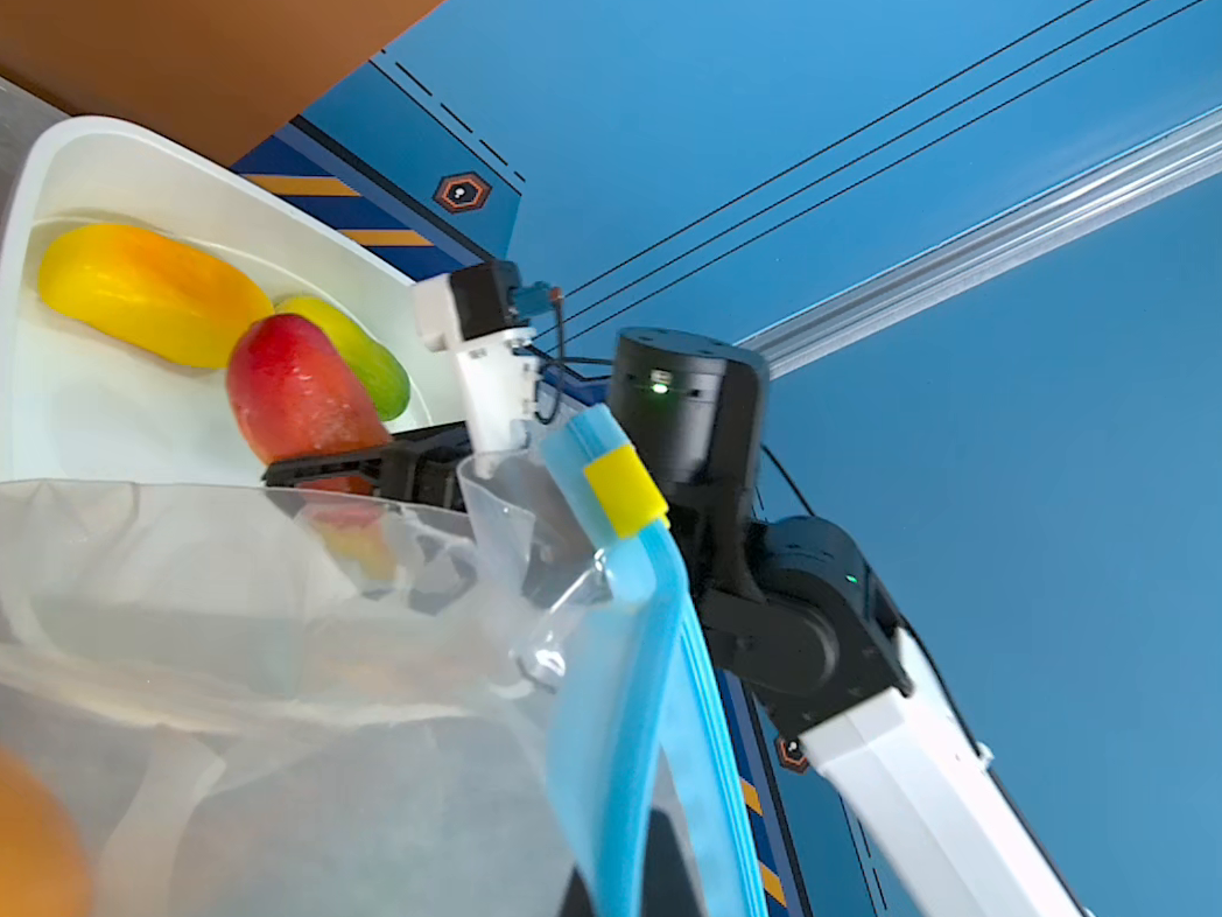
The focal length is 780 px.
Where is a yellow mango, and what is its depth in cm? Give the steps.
Pixel: (133, 282)
Endpoints: (132, 343), (175, 241)
Span in pixels = sqrt((175 - 132)**2 + (343 - 241)**2) = 111 px
Actual span ~ 5.6 cm
Depth = focal length * actual span / span in pixels = 780 * 5.6 / 111 = 39.4 cm
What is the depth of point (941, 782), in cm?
32.7
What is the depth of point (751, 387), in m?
0.329
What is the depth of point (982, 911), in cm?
33.3
